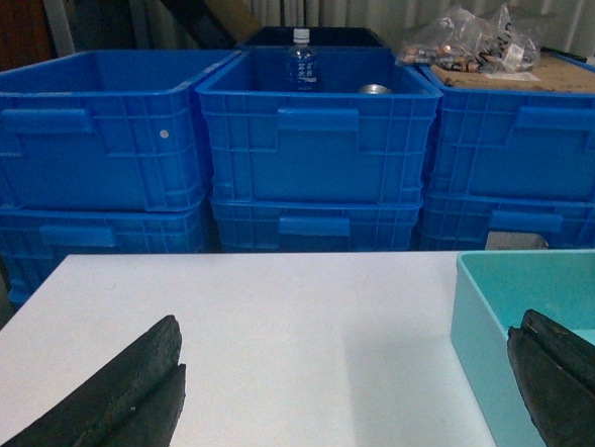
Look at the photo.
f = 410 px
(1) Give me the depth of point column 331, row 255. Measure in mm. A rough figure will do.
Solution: The distance between the lens and point column 331, row 255 is 568mm.
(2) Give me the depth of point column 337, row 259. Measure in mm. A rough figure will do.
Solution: The distance between the lens and point column 337, row 259 is 560mm.
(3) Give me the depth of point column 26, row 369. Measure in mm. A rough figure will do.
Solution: The distance between the lens and point column 26, row 369 is 413mm.
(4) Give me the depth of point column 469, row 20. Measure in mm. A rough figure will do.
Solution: The distance between the lens and point column 469, row 20 is 721mm.
